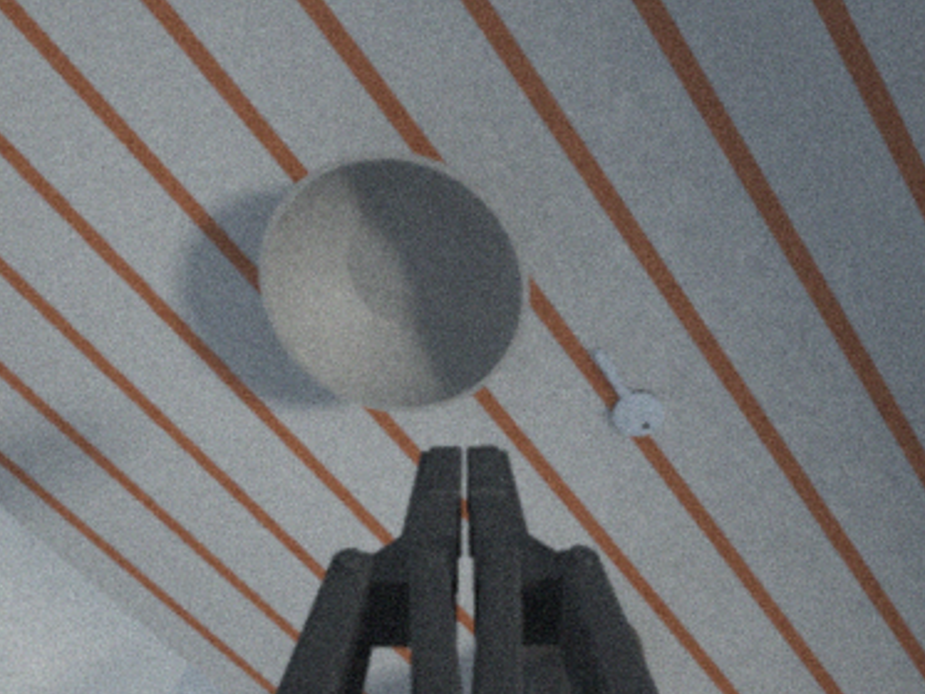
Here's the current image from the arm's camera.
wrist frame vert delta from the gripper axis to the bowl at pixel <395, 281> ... Up: 0.019m
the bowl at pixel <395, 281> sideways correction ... Left: 0.033m
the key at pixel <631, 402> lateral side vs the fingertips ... Right
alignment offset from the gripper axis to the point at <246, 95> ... Left: 0.097m / up: 0.103m
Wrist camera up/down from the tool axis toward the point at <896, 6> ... Up
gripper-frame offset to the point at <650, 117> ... Right: 0.081m / up: 0.093m / forward: 0.136m
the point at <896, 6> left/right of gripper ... Right
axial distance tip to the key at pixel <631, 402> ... 0.144m
